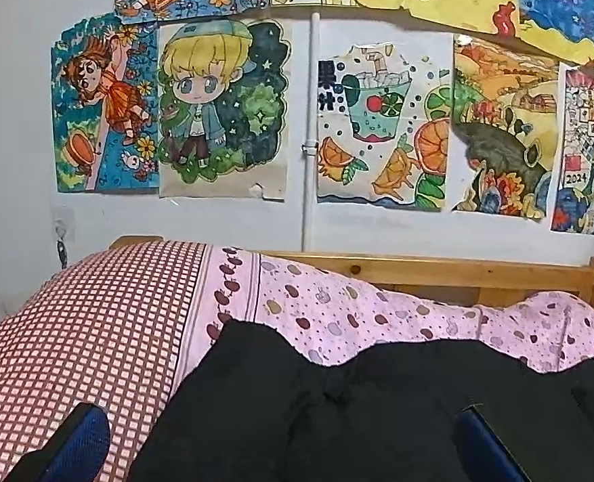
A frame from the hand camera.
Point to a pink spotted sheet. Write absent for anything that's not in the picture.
(425, 311)
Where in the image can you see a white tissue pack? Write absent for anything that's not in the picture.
absent
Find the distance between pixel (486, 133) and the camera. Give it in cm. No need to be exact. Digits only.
77
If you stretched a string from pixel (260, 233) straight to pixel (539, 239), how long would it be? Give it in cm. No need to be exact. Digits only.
61
